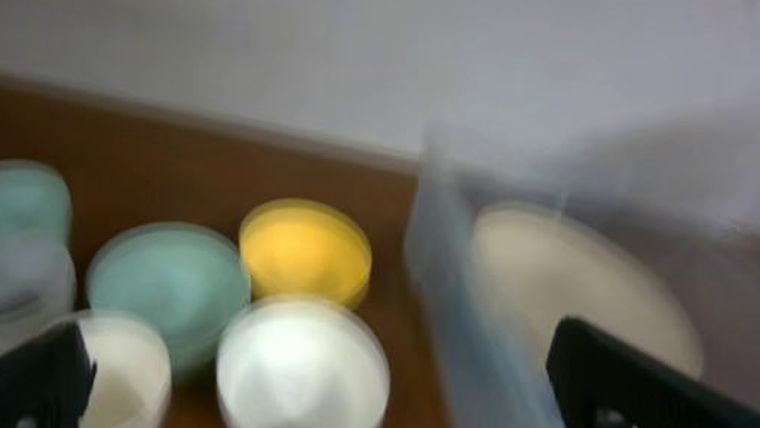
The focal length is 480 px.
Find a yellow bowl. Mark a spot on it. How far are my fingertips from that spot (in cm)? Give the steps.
Where the fingertips would meet: pixel (320, 346), depth ≈ 9.5 cm
Yellow bowl: pixel (305, 245), depth ≈ 48.2 cm
Ahead = object depth - fingertip depth = 48.2 - 9.5 = 38.7 cm
Right of the fingertips ≈ -1.9 cm
Down from the fingertips ≈ 3.7 cm
Straight-line distance = √(ahead² + right² + down²) = √(38.7² + (-1.9)² + 3.7²) = 38.9 cm
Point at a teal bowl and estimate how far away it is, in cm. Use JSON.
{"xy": [166, 277], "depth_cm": 41.7}
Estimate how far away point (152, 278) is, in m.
0.412
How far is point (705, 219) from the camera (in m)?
0.746
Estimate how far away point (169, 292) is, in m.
0.409
